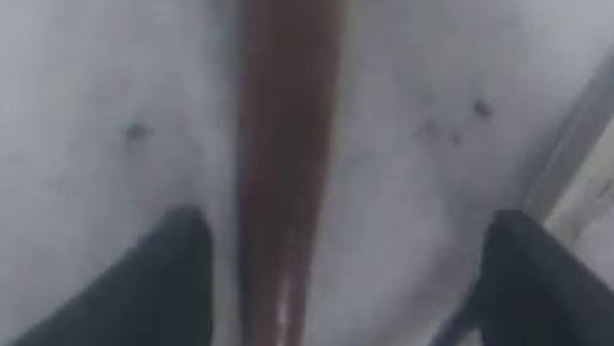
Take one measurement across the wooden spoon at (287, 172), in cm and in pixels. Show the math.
Physical size ≈ 1.3 cm
Opposite edges: (236, 170), (326, 175)
Apparent size = √((326 − 236)² + (175 − 170)²) = 90 px
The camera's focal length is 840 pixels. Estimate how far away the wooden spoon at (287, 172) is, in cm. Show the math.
Distance from the camera = focal length × physical size ÷ apparent size = 840 × 1.3 ÷ 90 = 12.1 cm
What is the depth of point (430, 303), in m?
0.135
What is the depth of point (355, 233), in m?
0.132
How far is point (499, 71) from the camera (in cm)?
13.0
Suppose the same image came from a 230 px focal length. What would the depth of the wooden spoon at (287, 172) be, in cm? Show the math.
Distance from the camera = focal length × physical size ÷ apparent size = 230 × 1.3 ÷ 90 = 3.3 cm
